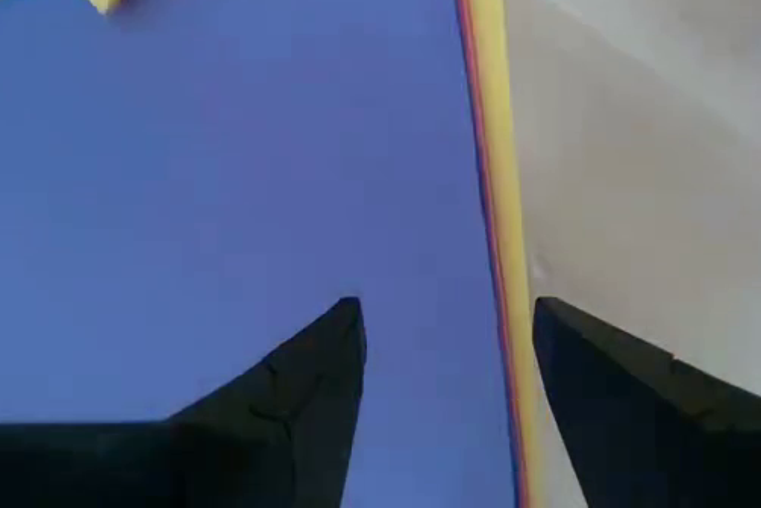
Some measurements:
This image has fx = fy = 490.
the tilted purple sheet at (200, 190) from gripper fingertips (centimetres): 12.0
